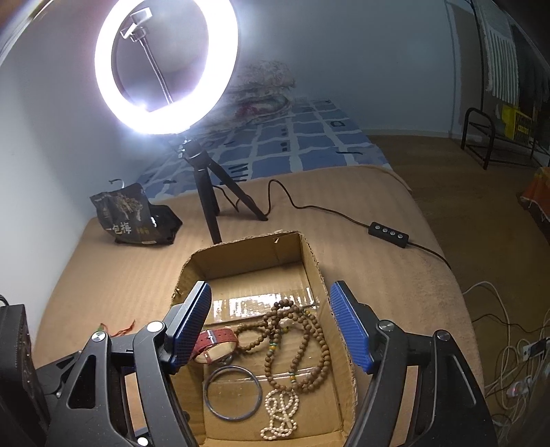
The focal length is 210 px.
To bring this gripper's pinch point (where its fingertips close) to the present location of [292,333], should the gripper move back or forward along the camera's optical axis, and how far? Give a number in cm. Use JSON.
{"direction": "forward", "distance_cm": 10.1}

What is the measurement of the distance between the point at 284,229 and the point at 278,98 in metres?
0.80

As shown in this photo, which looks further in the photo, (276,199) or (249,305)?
(276,199)

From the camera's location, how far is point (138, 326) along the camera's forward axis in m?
0.27

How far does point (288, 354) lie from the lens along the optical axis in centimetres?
21.2

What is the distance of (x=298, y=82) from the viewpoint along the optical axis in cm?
117.9

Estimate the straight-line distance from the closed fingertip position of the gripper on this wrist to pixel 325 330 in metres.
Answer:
0.13

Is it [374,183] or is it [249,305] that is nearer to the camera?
[249,305]

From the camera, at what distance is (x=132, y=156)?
81.1 cm

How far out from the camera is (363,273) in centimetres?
27.3

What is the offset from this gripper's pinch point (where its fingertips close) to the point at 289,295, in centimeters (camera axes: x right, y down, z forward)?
(2.3, 5.2, 14.0)

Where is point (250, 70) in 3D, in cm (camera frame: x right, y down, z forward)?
(-9.6, -72.4, 76.8)

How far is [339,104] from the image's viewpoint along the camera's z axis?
127.3 cm

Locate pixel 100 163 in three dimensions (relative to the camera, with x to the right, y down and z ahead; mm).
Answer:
(-692, -264, 623)

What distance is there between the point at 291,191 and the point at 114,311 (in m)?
0.45

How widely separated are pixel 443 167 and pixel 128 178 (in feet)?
5.76

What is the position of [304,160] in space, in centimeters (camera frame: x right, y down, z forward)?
(9.5, -19.3, 57.4)

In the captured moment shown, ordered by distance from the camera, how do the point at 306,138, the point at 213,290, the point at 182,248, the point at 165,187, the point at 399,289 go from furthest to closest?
the point at 306,138, the point at 165,187, the point at 182,248, the point at 213,290, the point at 399,289

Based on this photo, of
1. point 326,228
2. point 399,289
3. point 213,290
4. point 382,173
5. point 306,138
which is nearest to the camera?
point 399,289

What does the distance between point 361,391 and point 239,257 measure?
0.24 m

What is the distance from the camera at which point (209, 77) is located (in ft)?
0.63

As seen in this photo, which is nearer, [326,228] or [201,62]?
[201,62]

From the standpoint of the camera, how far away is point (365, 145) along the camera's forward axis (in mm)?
582

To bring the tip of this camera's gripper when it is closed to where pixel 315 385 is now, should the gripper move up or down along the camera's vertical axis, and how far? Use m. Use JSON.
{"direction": "down", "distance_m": 0.127}

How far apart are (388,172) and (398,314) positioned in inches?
13.70

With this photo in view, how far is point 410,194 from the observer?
0.38m

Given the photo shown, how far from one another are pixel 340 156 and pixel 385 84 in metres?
1.18
